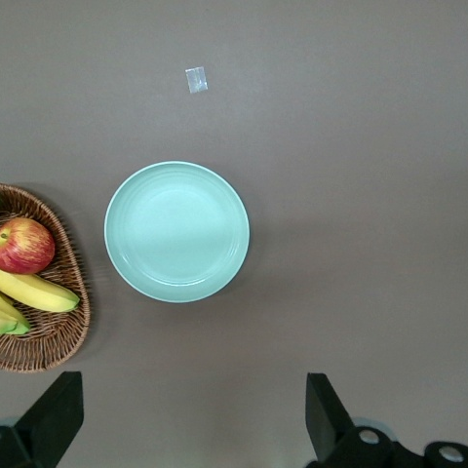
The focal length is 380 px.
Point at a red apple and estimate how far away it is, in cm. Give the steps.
Pixel: (22, 248)
Edges: (21, 217), (21, 273)
Span in pixels = 273 - 217 = 56 px
True span: about 7.1 cm
Distance = focal length * true span / span in pixels = 380 * 7.1 / 56 = 48.2 cm
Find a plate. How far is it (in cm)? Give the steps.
Pixel: (175, 223)
Edges: (104, 231), (249, 231)
Span in pixels = 249 - 104 = 145 px
True span: about 19.8 cm
Distance = focal length * true span / span in pixels = 380 * 19.8 / 145 = 51.9 cm
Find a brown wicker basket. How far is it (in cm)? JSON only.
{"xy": [55, 336], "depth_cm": 56.2}
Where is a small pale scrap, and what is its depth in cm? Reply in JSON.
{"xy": [195, 75], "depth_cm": 49.7}
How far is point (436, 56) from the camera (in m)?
0.493
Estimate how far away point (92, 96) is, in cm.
50.2
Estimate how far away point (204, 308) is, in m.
0.568
